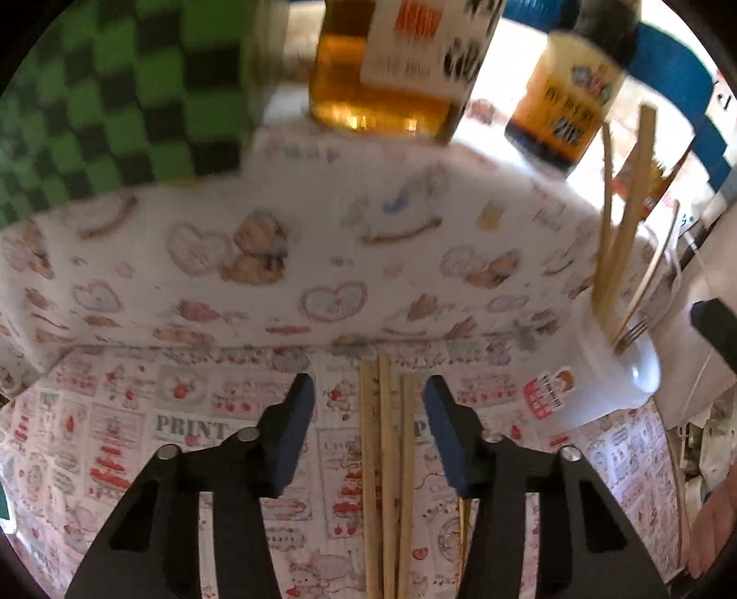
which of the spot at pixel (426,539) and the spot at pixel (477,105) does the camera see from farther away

spot at pixel (477,105)

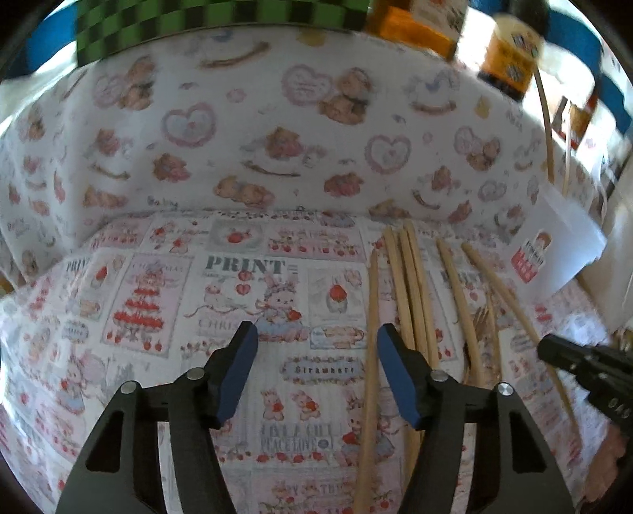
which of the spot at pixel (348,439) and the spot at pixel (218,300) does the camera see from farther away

spot at pixel (218,300)

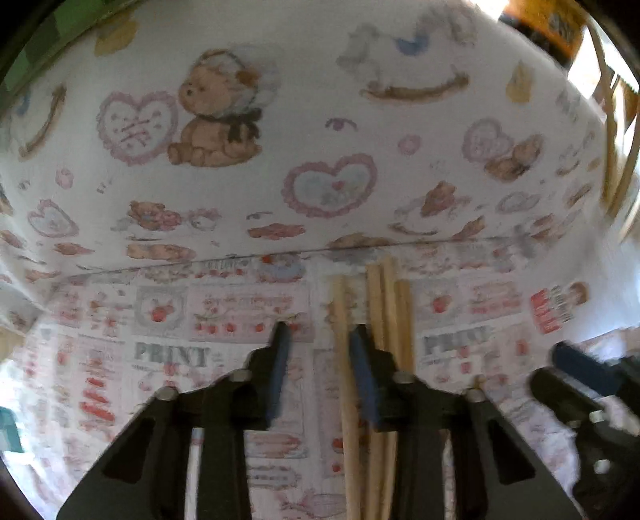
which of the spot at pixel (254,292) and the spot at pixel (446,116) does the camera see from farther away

spot at pixel (254,292)

